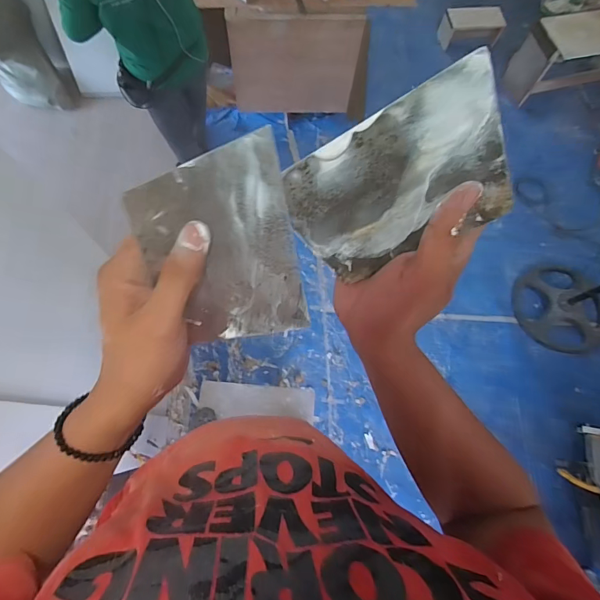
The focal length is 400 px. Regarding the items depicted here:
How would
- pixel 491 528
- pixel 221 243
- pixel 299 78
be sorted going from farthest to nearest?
pixel 299 78 → pixel 491 528 → pixel 221 243

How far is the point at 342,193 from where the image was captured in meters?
0.259

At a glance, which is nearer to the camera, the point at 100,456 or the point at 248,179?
the point at 248,179

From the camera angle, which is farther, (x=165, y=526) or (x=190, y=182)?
(x=165, y=526)

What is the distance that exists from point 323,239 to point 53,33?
2752mm

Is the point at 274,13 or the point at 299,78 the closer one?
the point at 274,13

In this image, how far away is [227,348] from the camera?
6.619ft

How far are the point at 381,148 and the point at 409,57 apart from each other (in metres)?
2.533

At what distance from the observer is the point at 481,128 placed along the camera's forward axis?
22.6 centimetres

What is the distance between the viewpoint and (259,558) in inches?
10.21

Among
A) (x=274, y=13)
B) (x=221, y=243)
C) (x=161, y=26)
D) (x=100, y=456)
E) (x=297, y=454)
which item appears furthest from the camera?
(x=274, y=13)

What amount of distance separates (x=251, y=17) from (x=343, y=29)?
433mm

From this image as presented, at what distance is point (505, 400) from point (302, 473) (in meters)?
1.920

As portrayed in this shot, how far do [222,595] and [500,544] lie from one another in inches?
8.53

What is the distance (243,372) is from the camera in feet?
6.601

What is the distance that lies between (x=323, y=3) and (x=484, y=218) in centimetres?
197.2

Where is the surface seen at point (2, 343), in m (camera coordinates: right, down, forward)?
(-0.418, 0.060, 0.550)

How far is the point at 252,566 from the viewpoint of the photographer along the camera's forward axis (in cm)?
25.1

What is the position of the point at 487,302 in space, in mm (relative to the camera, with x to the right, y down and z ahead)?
(940, 7, 2091)

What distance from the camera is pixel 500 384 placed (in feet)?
6.685

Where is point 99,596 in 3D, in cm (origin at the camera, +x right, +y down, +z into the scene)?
(-11.2, 16.4, 23.2)

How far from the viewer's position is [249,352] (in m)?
2.047

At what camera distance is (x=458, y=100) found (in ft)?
0.721
